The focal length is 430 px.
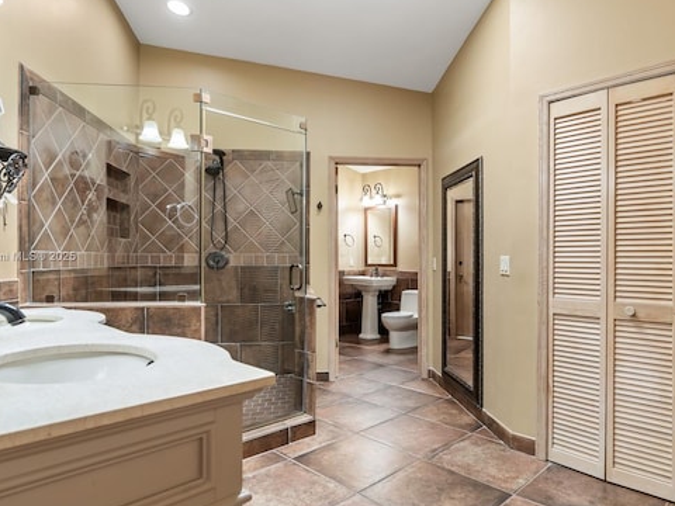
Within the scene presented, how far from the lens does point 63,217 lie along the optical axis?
238 cm

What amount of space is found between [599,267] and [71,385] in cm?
219

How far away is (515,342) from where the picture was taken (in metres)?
2.44

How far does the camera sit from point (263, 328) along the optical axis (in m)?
3.14

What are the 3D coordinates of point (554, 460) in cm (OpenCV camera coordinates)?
(113, 108, 221)

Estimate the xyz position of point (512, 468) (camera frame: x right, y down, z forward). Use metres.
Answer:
(0.89, 1.10, 2.17)

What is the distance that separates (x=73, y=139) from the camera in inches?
97.3

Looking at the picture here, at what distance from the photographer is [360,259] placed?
19.5 feet

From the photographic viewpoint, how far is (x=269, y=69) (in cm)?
371

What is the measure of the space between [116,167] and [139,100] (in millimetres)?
500

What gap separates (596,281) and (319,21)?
94.3 inches

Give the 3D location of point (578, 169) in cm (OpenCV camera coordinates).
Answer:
(122, -42, 215)

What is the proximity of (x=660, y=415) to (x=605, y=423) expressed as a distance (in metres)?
0.23

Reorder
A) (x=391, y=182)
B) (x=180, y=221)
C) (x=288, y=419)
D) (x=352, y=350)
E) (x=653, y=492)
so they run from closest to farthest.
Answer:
(x=653, y=492), (x=288, y=419), (x=180, y=221), (x=352, y=350), (x=391, y=182)

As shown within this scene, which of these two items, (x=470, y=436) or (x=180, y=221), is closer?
(x=470, y=436)

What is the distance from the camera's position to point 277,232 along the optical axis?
3.25 meters

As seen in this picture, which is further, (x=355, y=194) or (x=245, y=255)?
(x=355, y=194)

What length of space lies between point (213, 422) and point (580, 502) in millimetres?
1848

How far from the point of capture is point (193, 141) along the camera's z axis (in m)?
3.01

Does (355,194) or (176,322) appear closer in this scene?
(176,322)

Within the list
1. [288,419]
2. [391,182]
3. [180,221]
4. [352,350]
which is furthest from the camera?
[391,182]

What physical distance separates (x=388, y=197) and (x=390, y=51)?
104 inches

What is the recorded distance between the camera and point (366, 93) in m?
3.87
